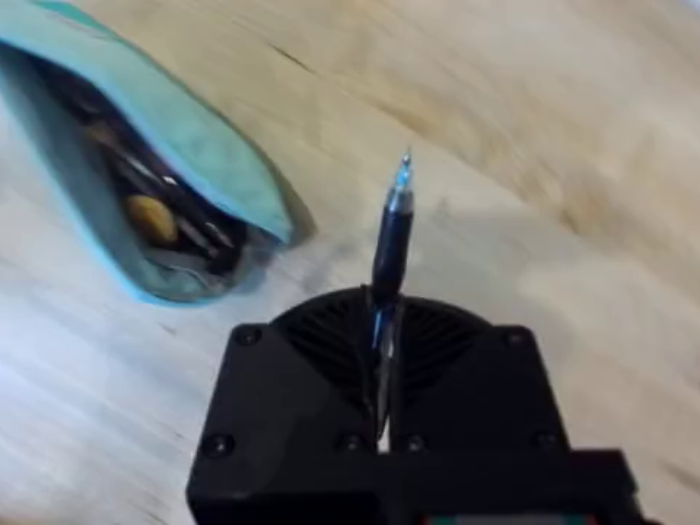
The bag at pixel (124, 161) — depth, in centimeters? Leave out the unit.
34.9
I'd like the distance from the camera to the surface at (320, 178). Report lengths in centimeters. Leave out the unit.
37.8
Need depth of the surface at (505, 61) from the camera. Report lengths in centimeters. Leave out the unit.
36.5
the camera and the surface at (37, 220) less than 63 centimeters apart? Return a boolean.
true
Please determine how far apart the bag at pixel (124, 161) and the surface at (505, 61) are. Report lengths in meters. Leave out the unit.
0.264
